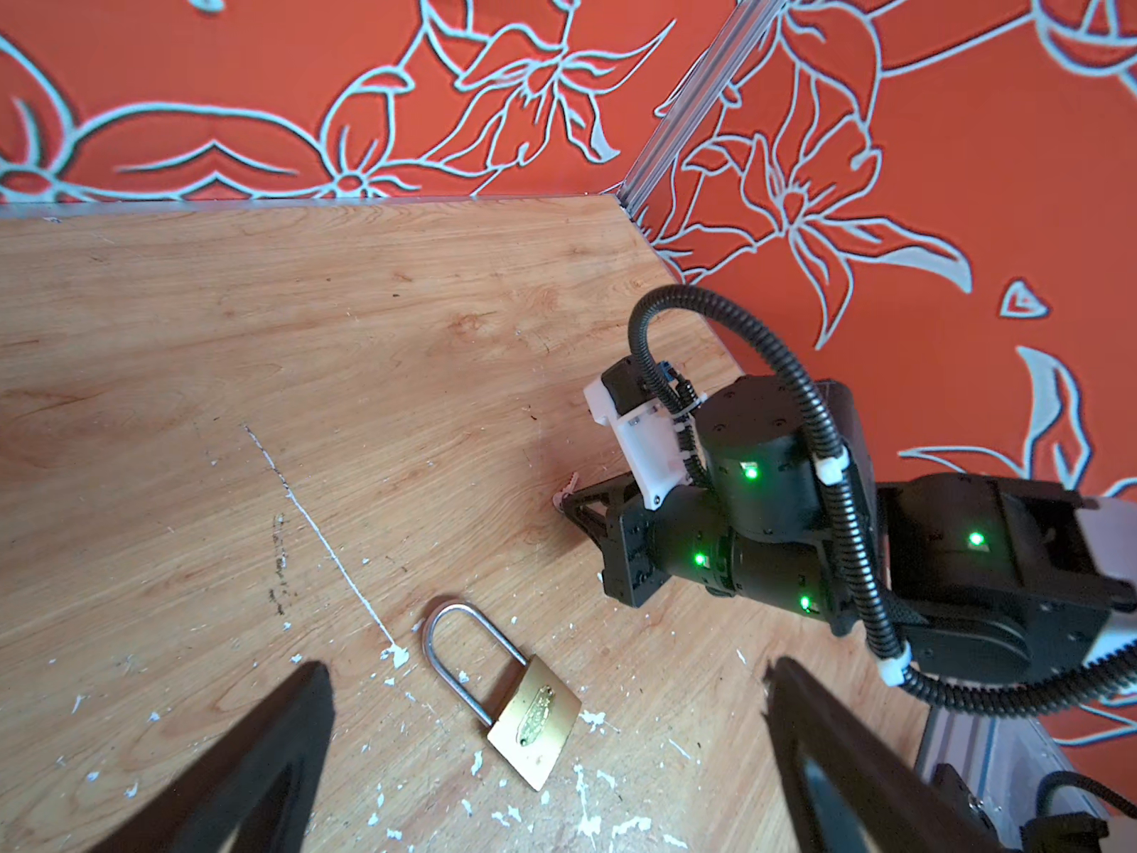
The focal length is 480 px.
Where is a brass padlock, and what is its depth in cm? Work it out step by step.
Location: (533, 726)
Opposite edges: (430, 617), (561, 748)
Span in pixels = √((561 − 430)² + (748 − 617)²) = 185 px
Physical span ≈ 11.6 cm
Distance = focal length × physical span ÷ span in pixels = 480 × 11.6 ÷ 185 = 30.1 cm
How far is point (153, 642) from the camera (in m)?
0.252
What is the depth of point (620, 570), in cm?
31.2
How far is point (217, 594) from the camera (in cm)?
27.4
